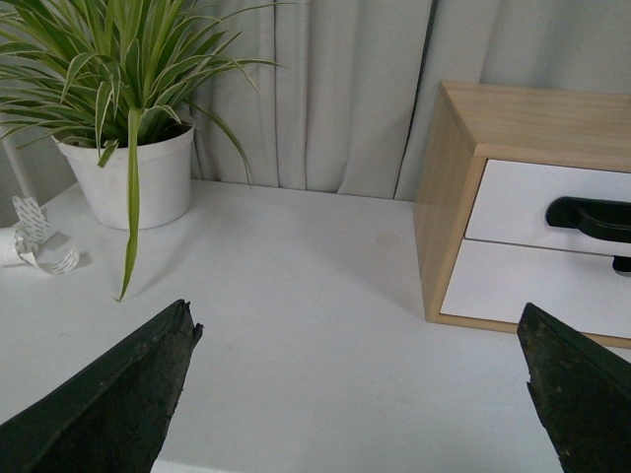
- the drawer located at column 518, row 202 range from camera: 35.9 cm.
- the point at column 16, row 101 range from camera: 47.9 cm.
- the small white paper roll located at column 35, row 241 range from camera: 54.7 cm.
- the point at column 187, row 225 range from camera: 61.4 cm.
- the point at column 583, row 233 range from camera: 33.8 cm.
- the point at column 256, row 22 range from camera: 55.6 cm.
